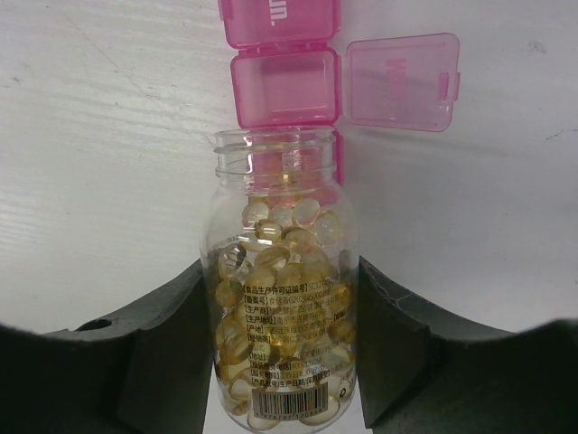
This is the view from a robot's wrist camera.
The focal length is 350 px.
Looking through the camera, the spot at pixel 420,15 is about 5.3in away.
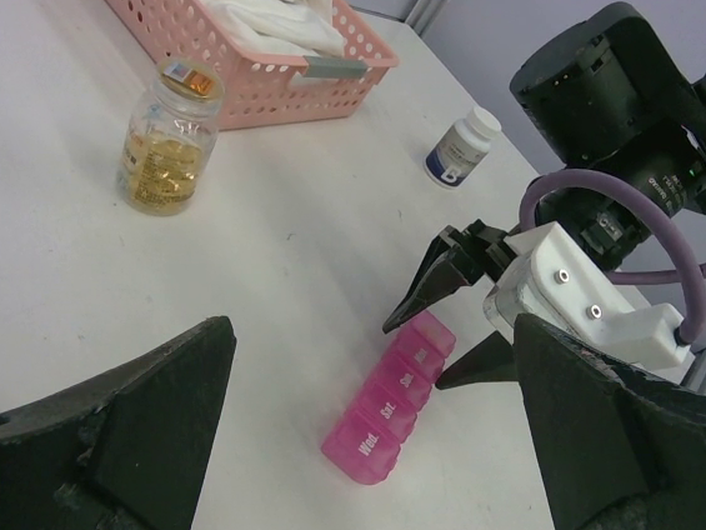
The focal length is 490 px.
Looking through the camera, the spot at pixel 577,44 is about 8.9in away.
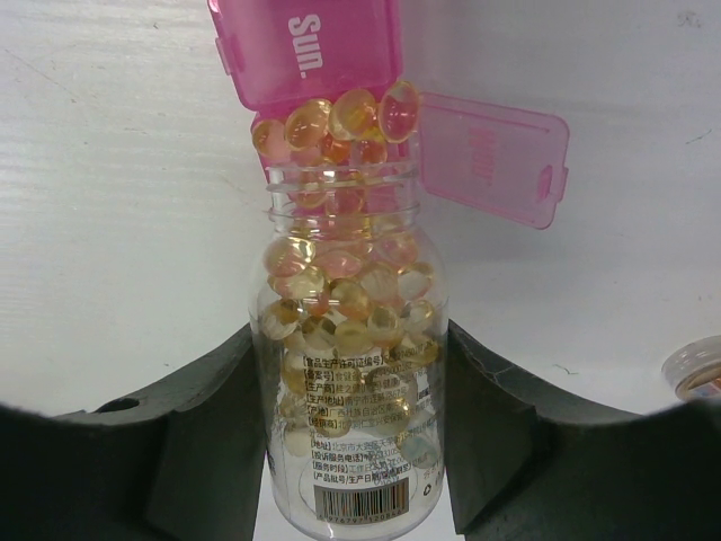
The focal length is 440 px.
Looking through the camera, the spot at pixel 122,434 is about 2.0in away.
